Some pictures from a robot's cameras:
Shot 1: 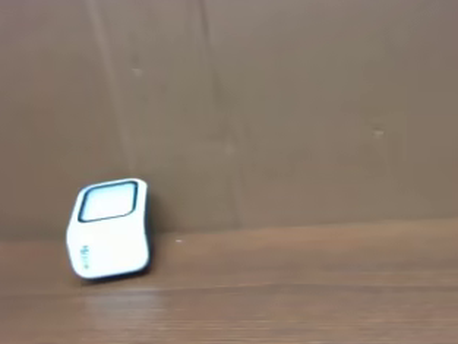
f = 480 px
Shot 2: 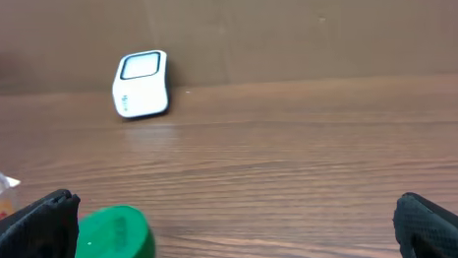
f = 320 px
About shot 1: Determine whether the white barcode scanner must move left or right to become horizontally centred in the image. right
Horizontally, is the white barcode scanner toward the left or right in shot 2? left
